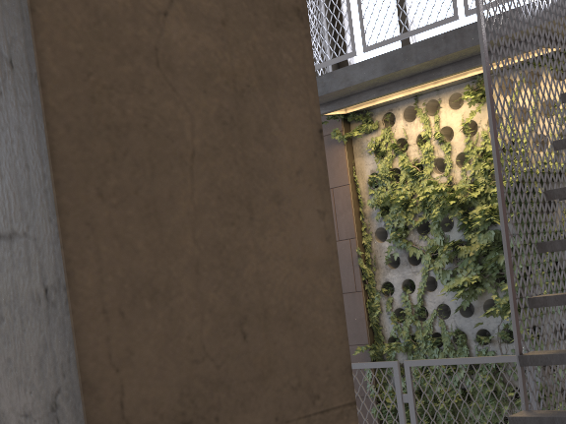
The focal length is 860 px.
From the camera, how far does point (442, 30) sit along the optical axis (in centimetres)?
776

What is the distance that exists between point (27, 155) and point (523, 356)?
3969 mm

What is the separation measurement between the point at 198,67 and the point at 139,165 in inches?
7.4

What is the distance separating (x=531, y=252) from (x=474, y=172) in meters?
2.69

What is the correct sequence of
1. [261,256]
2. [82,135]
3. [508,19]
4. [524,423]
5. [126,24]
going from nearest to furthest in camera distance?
[82,135] → [126,24] → [261,256] → [524,423] → [508,19]

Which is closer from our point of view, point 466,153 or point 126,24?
point 126,24

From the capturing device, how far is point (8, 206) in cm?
106

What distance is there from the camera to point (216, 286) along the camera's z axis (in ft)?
3.84

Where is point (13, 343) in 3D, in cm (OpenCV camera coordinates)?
(-34, 17, 107)

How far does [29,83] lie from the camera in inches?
40.3

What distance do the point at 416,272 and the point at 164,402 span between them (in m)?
6.96

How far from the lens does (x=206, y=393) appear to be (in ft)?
3.69

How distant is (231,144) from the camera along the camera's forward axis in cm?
124

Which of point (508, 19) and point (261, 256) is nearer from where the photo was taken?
point (261, 256)

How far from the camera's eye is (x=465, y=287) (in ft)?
24.4

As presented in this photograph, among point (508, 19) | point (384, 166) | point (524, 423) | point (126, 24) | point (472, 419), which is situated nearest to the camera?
point (126, 24)

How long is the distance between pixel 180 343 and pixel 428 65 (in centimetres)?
597

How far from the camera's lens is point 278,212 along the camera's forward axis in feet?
4.24

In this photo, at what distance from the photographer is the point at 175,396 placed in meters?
1.08

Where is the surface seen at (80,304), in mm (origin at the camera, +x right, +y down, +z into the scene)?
(-238, 108, 997)

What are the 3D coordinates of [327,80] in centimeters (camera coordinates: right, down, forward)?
(35, -105, 728)

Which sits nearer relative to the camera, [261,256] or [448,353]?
[261,256]

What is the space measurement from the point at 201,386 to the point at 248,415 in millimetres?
99
